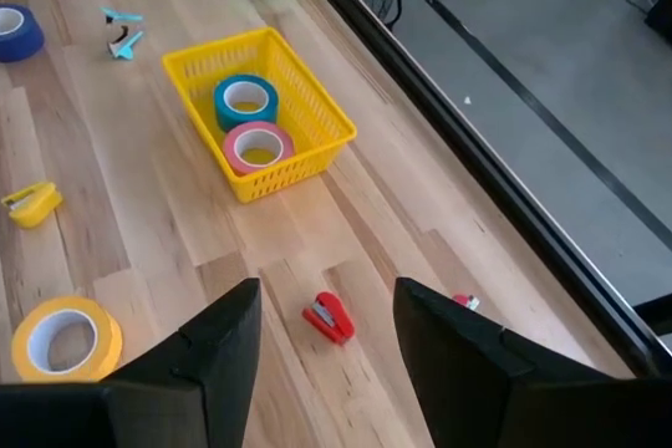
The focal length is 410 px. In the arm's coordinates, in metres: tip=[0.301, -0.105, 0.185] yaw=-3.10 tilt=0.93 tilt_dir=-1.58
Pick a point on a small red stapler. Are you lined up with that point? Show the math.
Small red stapler: pixel (327, 316)
Where the gripper would land if lowered straight down: (292, 405)
Error right in the picture ≈ 0.025 m
Error up in the picture ≈ 0.059 m
Picture right, in the arm's axes = (cos(yaw), sin(yaw)) = (cos(-3.10), sin(-3.10)) = (-0.999, -0.042)
Picture up, in the arm's axes = (-sin(yaw), cos(yaw)) = (0.042, -0.999)
Move = error right × picture right + error up × picture up = 0.025 × (-0.999, -0.042) + 0.059 × (0.042, -0.999) = (-0.022, -0.060) m
Target = tip + move = (0.301, -0.105) + (-0.022, -0.060) = (0.279, -0.165) m
Distance to move = √((-0.022)² + (-0.060)²) = 0.064 m
Lined up (within 0.02 m)? 0.064 ≥ 0.02, so no
